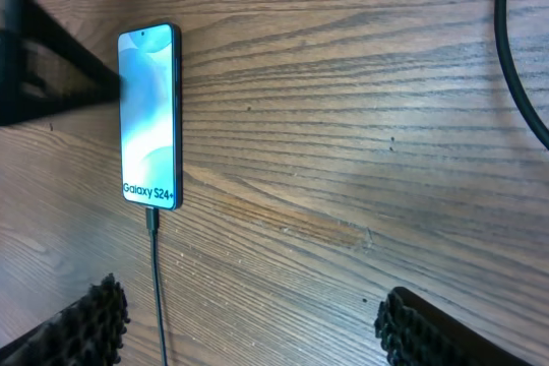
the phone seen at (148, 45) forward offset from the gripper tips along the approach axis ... 233 mm.
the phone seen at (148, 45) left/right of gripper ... Left.
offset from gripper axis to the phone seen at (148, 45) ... Left by 99 mm, up by 60 mm.
